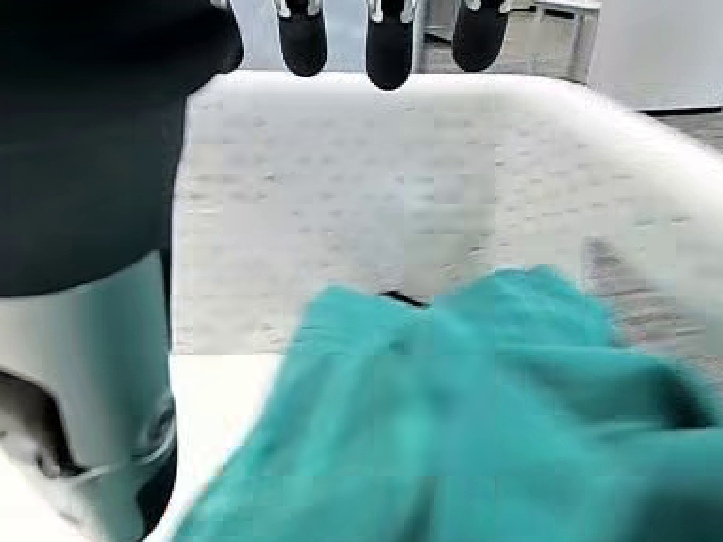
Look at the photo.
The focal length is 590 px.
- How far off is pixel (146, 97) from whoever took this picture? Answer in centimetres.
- 5.2 centimetres.
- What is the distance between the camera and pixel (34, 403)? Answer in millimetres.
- 68 millimetres.
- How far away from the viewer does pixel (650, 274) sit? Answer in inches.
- 7.6 inches.
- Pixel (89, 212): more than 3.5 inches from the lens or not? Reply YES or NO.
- NO.
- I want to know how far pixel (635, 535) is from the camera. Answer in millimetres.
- 78 millimetres.
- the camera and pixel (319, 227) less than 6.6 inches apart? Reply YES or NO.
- NO.
